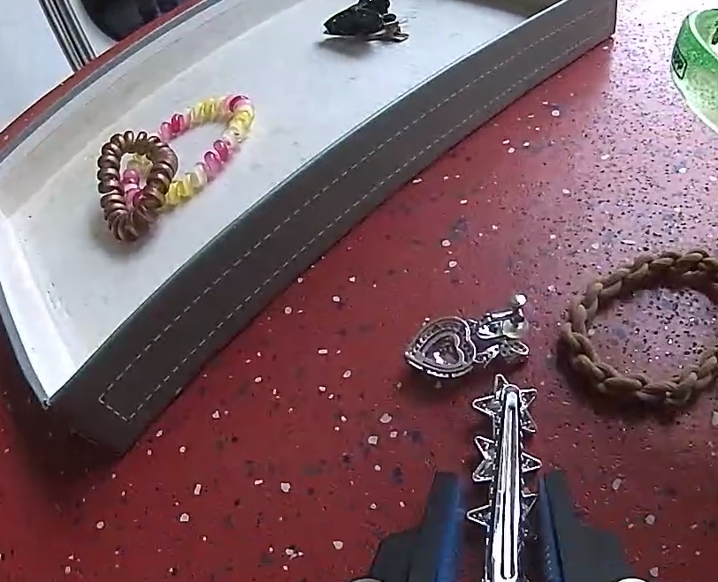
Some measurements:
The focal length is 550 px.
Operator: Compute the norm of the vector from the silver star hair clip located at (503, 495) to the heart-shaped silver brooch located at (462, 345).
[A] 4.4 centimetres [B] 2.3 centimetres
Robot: A
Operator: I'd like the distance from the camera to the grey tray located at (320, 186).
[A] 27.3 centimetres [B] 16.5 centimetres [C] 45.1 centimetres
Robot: B
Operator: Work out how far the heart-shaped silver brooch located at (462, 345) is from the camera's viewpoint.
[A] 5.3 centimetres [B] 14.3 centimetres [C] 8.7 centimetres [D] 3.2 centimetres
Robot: B
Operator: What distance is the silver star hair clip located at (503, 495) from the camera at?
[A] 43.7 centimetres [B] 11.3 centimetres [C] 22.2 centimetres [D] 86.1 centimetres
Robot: B
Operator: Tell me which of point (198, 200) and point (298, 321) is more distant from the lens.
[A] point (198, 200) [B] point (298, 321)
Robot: A
